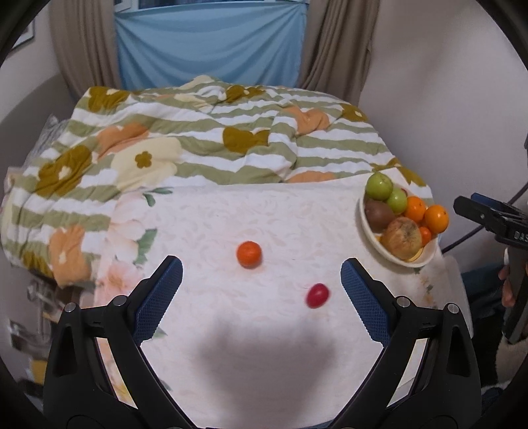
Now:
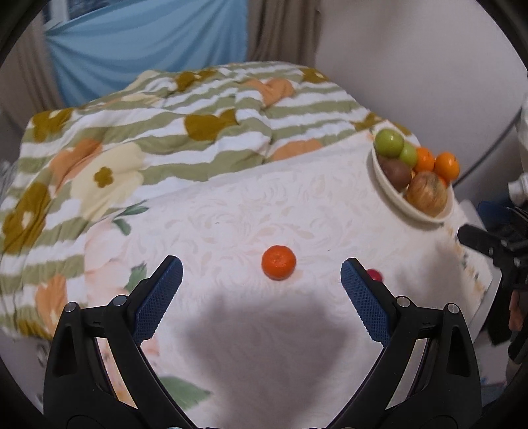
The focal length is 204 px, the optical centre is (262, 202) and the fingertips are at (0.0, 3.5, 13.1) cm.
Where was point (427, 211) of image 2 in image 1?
[395, 252]
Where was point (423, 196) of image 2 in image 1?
[393, 237]
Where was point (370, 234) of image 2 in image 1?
[335, 257]
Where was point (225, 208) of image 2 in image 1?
[226, 206]
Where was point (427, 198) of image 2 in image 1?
[397, 240]
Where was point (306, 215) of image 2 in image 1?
[285, 228]
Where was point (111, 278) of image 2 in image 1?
[128, 232]
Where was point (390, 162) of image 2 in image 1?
[373, 203]
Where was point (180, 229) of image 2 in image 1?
[189, 212]
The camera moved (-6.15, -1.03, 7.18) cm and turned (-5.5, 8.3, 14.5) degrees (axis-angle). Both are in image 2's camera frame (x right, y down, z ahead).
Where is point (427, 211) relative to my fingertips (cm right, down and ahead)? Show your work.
In image 1: (395, 252)
Lens distortion: too large to triangulate
Estimated depth ~ 22.5 cm
Right of the camera ~ 24.1 cm
Down from the camera ~ 1.4 cm
Offset = (right, down, depth) - fingertips = (24.1, 1.4, 22.5) - (0.0, 3.5, 13.1) = (24.1, -2.1, 9.4) cm
Would the fingertips close on that exact spot? no
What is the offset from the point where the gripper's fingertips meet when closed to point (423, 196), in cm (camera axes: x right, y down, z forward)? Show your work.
In image 1: (393, 237)
Lens distortion: too large to triangulate
Estimated depth ~ 22.4 cm
Right of the camera ~ 22.9 cm
Down from the camera ~ -0.8 cm
Offset = (right, down, depth) - fingertips = (22.9, -0.8, 22.4) - (0.0, 3.5, 13.1) = (22.9, -4.3, 9.3) cm
Would the fingertips close on that exact spot? no
